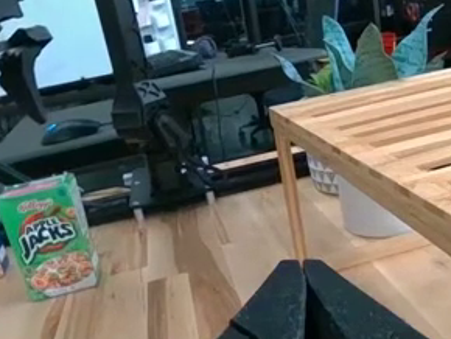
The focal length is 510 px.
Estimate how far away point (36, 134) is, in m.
1.236
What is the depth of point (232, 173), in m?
0.817
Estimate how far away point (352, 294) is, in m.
0.086
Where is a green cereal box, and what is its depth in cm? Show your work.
Location: (39, 206)
Edges: (13, 248), (88, 227)
Size in pixels = √((88 − 13)² + (248 − 227)²) = 78 px
Actual size ≈ 8.0 cm
Depth = focal length × actual size ÷ size in pixels = 510 × 8.0 ÷ 78 = 52.3 cm
